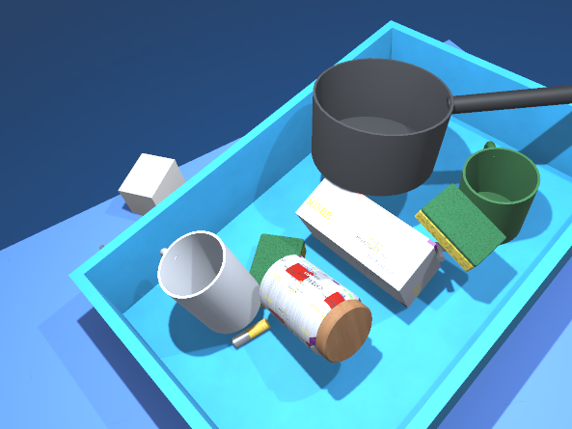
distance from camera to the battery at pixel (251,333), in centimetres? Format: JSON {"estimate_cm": 64.2}
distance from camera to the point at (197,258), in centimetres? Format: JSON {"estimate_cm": 62.7}
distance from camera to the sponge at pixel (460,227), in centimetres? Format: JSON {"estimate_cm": 57.7}
